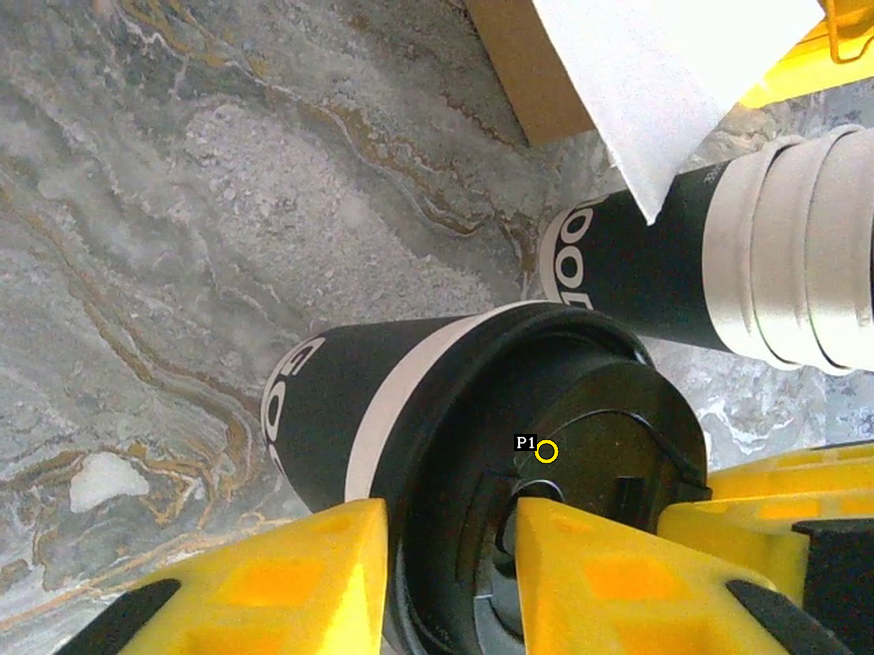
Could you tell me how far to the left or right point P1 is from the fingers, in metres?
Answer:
0.018 meters right
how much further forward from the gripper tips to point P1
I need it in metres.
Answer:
Roughly 0.011 meters
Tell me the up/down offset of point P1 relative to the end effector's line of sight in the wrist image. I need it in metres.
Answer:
0.008 meters up
